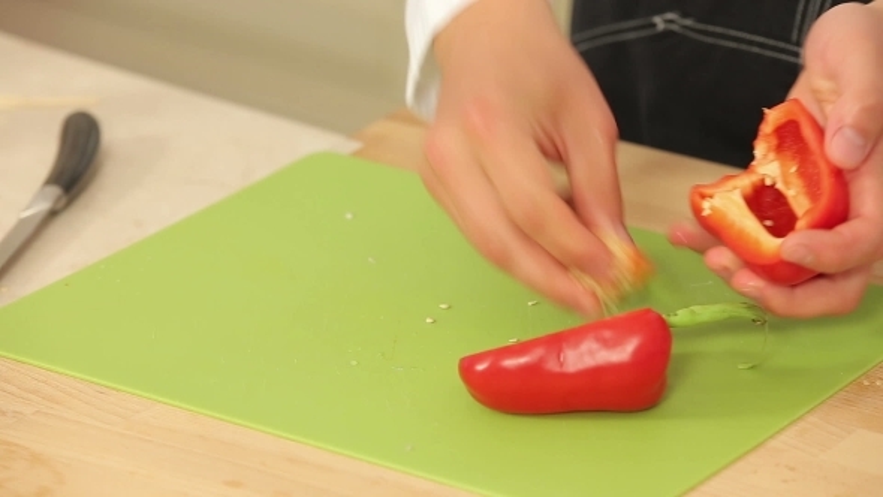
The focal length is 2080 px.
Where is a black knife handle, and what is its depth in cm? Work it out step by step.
Location: (75, 156)
Edge pixels: (62, 208), (86, 113)
Size in pixels = √((86 − 62)² + (208 − 113)²) = 98 px
Real size ≈ 7.0 cm
Depth = focal length × real size ÷ size in pixels = 2080 × 7.0 ÷ 98 = 148.6 cm
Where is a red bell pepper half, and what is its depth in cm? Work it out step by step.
Location: (588, 363)
Edge pixels: (469, 392), (765, 318)
Size in pixels = √((765 − 469)² + (392 − 318)²) = 305 px
Real size ≈ 17.1 cm
Depth = focal length × real size ÷ size in pixels = 2080 × 17.1 ÷ 305 = 116.6 cm
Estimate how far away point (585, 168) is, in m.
1.24
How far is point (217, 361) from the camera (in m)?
1.22
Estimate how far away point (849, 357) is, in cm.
124.5
